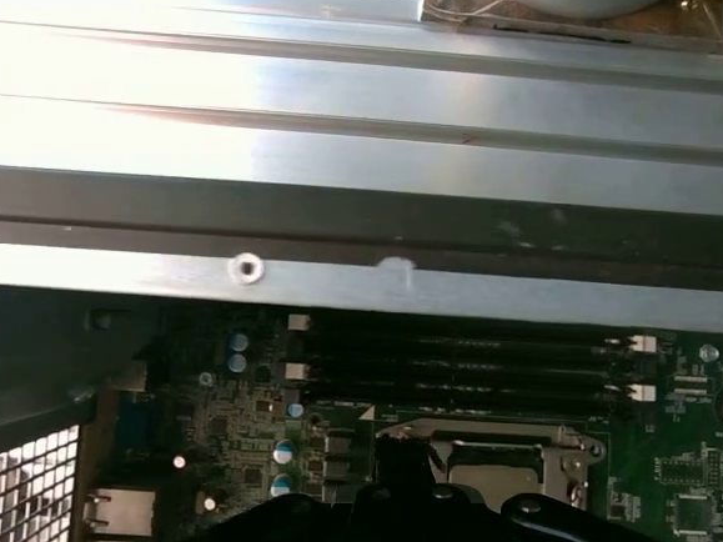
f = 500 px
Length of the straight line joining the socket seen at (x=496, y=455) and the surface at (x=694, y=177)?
The vector from the socket seen at (x=496, y=455) to the surface at (x=694, y=177) has a length of 0.176 m.
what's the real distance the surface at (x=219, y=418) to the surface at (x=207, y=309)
Measured point to point, the surface at (x=219, y=418) and the surface at (x=207, y=309) are 0.049 m apart.
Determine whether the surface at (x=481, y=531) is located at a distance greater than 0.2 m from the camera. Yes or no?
no
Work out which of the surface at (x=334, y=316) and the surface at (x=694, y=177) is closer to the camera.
Of the surface at (x=694, y=177) and the surface at (x=334, y=316), the one nearer the lens is the surface at (x=334, y=316).
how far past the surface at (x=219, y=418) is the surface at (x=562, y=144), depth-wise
The camera's distance to the surface at (x=562, y=144) is greater than its distance to the surface at (x=219, y=418) by 0.037 m.
